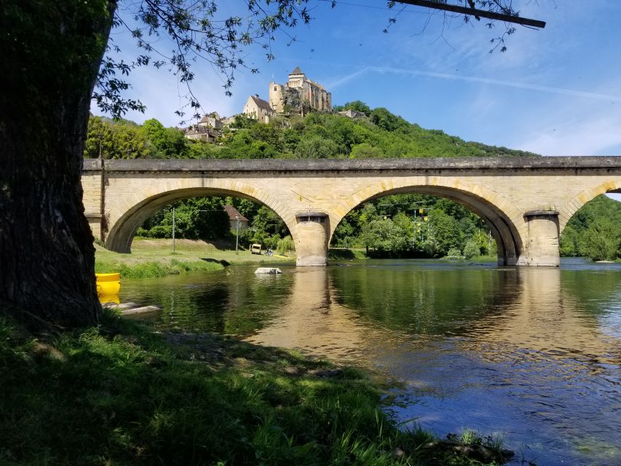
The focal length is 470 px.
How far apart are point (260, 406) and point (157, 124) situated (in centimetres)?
6286

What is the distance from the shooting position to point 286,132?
7912 cm

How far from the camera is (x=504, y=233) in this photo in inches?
1006

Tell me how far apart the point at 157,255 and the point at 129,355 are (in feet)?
68.4

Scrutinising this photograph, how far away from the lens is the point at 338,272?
66.8 feet

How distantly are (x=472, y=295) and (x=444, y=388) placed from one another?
8143mm

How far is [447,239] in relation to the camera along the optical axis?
47.7 m

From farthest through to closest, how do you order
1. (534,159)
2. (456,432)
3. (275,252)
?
(275,252) → (534,159) → (456,432)

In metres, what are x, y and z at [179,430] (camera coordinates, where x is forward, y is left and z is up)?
(2.30, 0.64, -0.97)

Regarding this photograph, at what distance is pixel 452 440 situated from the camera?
2785 millimetres

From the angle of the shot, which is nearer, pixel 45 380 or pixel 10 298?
pixel 45 380

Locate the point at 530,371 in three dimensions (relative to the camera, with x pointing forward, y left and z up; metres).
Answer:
(4.57, -2.14, -1.35)

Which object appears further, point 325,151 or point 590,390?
point 325,151

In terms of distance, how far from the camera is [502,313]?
8.55 meters

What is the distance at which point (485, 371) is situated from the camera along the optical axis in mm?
4562

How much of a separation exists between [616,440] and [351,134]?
78437 mm

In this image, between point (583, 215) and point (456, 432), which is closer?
point (456, 432)

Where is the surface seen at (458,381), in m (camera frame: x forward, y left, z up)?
(4.22, -1.33, -1.33)

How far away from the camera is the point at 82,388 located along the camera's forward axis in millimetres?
2598

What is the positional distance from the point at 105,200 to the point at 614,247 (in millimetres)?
35906

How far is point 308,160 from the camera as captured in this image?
2303cm

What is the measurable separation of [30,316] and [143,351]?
81cm

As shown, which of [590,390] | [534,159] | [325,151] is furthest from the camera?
[325,151]
